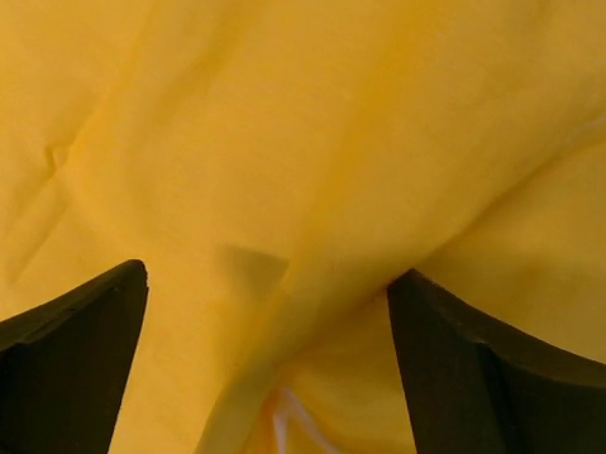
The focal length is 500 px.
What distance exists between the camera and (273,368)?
161mm

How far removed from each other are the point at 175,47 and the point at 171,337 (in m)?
0.104

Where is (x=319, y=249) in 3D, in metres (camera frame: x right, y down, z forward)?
(0.005, 0.007, 0.149)

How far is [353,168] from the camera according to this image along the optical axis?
14.6 cm

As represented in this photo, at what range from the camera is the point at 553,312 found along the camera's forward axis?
0.455 ft

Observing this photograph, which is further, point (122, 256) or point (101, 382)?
point (122, 256)

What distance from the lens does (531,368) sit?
73mm

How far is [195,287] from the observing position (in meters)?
0.178

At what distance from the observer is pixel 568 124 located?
125mm

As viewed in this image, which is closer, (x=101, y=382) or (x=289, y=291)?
(x=101, y=382)

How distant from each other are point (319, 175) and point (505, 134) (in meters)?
0.057

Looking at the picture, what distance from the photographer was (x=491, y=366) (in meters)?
0.078

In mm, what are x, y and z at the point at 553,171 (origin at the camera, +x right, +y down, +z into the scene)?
(67, -15, 134)

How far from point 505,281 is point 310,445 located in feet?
0.264

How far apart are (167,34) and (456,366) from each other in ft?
0.455

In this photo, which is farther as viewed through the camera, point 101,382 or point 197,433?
point 197,433

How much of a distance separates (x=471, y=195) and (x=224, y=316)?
93 millimetres

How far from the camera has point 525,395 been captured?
6.6cm

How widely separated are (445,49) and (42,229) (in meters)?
0.165

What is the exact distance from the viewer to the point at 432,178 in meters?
0.133

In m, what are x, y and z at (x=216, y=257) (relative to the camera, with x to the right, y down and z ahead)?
(-0.030, 0.011, 0.174)
